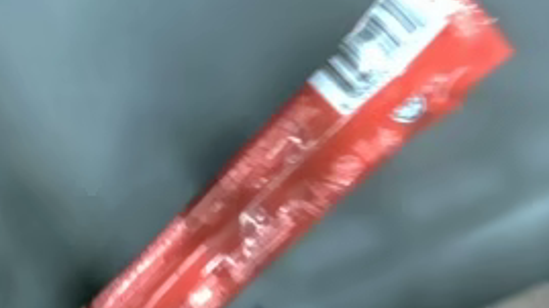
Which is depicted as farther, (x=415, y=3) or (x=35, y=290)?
(x=35, y=290)

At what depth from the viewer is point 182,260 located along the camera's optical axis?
6.72 inches

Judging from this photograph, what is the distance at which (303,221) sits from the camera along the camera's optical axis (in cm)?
17.0

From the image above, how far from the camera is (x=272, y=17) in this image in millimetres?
157

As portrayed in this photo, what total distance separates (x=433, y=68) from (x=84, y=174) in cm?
9.0

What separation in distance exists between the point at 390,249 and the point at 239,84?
2.60 inches

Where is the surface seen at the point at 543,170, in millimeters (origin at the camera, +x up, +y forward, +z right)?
(-5, 185, 75)

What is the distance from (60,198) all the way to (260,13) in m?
0.069

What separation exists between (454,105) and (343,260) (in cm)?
5.4

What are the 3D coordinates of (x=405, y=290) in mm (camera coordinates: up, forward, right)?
(-39, 189, 37)

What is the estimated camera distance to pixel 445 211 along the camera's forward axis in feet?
0.610

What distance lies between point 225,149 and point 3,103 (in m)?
0.054

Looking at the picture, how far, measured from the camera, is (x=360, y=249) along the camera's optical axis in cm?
18.7

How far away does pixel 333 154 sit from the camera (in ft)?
0.537

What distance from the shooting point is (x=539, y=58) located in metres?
0.171

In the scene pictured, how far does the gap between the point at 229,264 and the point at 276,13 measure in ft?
0.213

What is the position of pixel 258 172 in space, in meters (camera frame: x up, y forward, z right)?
(-0.005, 0.165, -0.004)

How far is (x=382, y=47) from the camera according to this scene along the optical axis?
0.515ft

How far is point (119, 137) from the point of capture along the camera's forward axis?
0.164m
